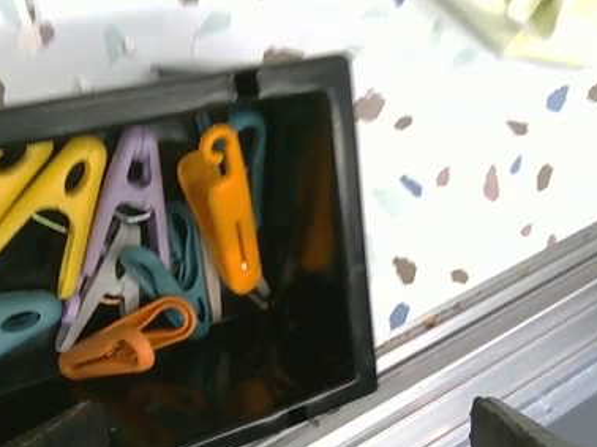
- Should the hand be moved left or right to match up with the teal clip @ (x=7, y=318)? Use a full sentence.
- Horizontally, the teal clip @ (x=7, y=318) is offset from the gripper to the left.
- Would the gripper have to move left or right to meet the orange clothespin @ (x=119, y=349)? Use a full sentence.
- The orange clothespin @ (x=119, y=349) lies to the gripper's left.
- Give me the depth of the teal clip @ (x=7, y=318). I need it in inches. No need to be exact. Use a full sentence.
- The teal clip @ (x=7, y=318) appears at a camera distance of 9 in.
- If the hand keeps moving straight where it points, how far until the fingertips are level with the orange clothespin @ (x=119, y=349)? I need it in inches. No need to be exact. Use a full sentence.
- Along where the gripper points, the separation between its tips and the orange clothespin @ (x=119, y=349) is 2 in.
